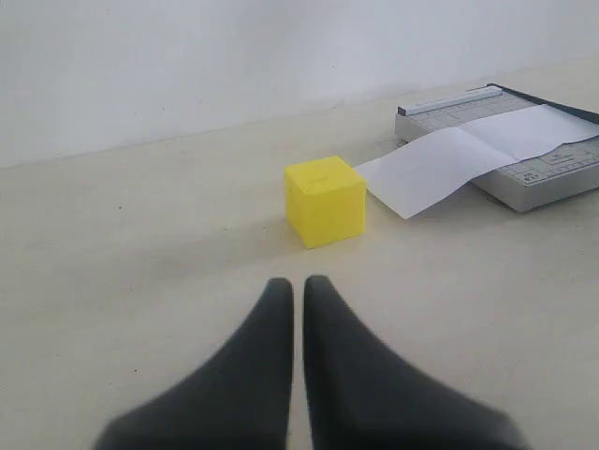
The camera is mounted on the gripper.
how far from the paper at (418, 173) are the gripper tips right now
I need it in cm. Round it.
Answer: about 39cm
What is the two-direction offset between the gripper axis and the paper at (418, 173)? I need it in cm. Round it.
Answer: right 14cm; down 7cm
